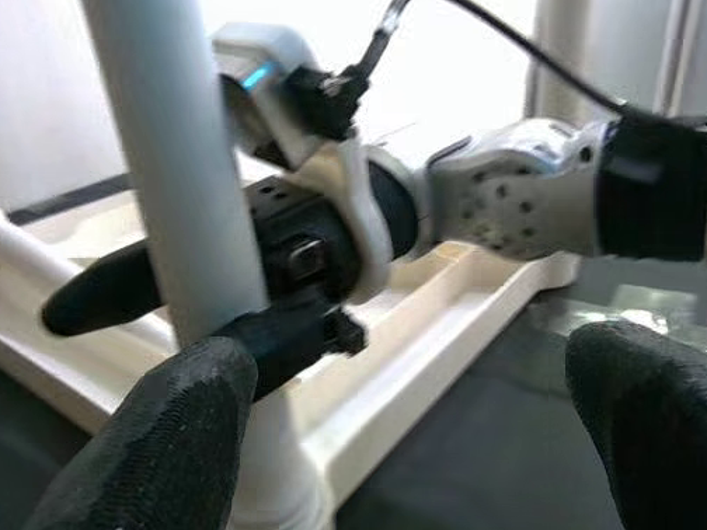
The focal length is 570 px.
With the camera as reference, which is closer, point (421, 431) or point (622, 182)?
point (622, 182)

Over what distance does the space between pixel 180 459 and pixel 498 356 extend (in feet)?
1.129

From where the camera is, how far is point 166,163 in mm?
174

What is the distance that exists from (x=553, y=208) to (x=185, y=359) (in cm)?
18.8

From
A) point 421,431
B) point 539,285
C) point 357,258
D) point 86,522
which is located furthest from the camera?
point 539,285

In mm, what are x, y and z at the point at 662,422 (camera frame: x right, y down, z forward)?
(40, 21, 72)

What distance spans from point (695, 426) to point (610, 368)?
0.064 feet

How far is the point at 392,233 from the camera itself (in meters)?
0.245

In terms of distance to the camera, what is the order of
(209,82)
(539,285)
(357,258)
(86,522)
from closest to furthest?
(86,522), (209,82), (357,258), (539,285)

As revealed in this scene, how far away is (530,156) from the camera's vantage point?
0.765ft

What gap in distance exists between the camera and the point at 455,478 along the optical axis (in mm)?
289

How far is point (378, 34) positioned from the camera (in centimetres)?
19.0

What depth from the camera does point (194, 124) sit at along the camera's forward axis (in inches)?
6.75

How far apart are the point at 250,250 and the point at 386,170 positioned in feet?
0.266

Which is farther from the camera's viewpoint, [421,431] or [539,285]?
[539,285]

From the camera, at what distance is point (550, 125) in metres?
0.248

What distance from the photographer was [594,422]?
0.294 feet

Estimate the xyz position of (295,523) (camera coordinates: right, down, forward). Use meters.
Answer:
(-0.024, 0.107, 0.231)

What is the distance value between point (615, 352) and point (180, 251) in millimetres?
139

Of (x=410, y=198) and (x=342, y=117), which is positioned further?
(x=410, y=198)

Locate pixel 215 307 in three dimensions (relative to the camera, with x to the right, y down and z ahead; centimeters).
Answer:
(-4.6, 1.4, 19.1)

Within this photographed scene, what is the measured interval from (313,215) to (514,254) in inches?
3.95

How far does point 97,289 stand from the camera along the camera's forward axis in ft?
0.734
